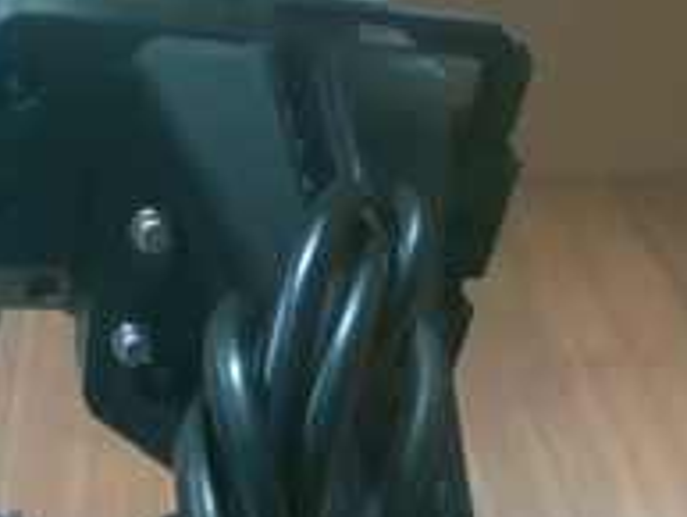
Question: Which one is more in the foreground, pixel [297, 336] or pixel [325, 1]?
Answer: Pixel [297, 336].

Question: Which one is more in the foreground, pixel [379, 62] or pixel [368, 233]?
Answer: Pixel [368, 233].

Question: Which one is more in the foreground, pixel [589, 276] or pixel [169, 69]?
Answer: Pixel [169, 69].

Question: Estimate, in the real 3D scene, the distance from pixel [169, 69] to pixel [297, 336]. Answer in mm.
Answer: 73 millimeters.

